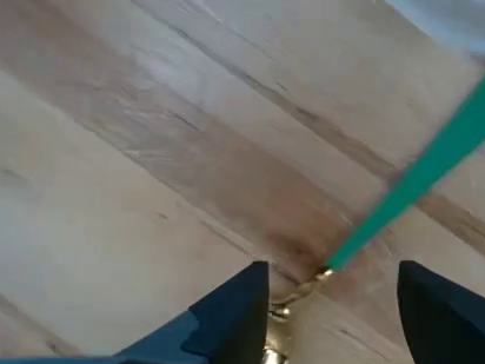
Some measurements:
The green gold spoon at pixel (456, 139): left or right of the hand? right
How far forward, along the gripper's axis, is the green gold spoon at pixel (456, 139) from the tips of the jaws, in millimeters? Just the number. 20
